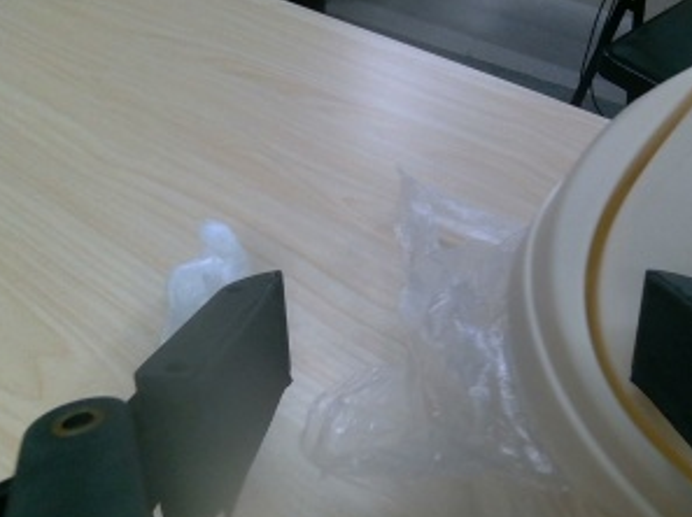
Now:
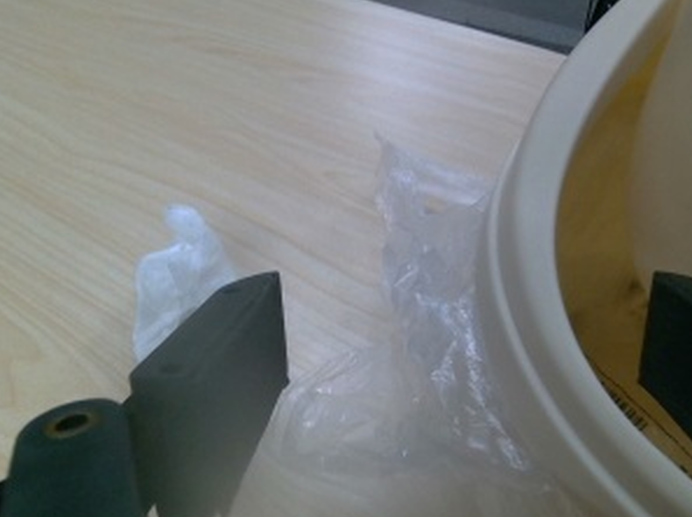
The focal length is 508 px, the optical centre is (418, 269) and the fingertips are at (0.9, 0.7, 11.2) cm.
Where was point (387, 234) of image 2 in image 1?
[404, 260]
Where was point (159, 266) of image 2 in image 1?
[191, 277]
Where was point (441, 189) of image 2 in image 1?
[454, 223]
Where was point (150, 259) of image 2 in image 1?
[182, 270]
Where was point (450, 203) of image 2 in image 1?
[467, 238]
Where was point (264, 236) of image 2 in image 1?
[284, 254]
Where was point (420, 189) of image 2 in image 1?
[435, 221]
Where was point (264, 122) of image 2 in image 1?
[287, 145]
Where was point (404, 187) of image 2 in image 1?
[420, 218]
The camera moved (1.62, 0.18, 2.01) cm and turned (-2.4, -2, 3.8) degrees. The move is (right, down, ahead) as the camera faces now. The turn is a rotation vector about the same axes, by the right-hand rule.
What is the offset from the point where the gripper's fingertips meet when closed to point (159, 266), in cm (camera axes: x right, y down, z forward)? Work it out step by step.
Match in image 1: (191, 277)
Lens distortion: small
With the camera's turn undone = (191, 277) rotated by (2.4, 2, -3.8) degrees = (212, 270)
Shift in x = 212 - 159 = 53 px
Pixels from centre = 212 - 418 = -206 px
Depth = (focal length * move right - pixels from centre * move ahead) / shift = (508 * 1.62 - (-206) * 2.01) / 53 = (822.96 - (-414.06)) / 53 = 1237.02 / 53 = 23.3 cm
Right of the camera = (x - centre x) * depth / focal length = (159 - 418) * 23.3 / 508 = -11.9 cm
Down from the camera = (y - centre y) * depth / focal length = (266 - 269) * 23.3 / 508 = -0.1 cm
Offset = (right, down, depth) - fingertips = (-11.9, -0.1, 23.3) - (0.9, 0.7, 11.2) = (-12.8, -0.8, 12.1) cm
Between the fingers? no
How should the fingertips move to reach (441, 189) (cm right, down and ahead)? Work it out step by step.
Match in image 1: (454, 223)
Lens distortion: small
With the camera's turn undone = (454, 223) rotated by (2.4, 2, -3.8) degrees = (468, 198)
Shift in x = 468 - 441 = 27 px
Pixels from centre = 468 - 418 = 50 px
Depth = (focal length * move right - pixels from centre * move ahead) / shift = (508 * 1.62 - 50 * 2.01) / 27 = (822.96 - 100.5) / 27 = 722.46 / 27 = 26.8 cm
Right of the camera = (x - centre x) * depth / focal length = (441 - 418) * 26.8 / 508 = 1.2 cm
Down from the camera = (y - centre y) * depth / focal length = (189 - 269) * 26.8 / 508 = -4.2 cm
Offset = (right, down, depth) - fingertips = (1.2, -4.2, 26.8) - (0.9, 0.7, 11.2) = (0.3, -4.9, 15.6) cm
Between the fingers? no
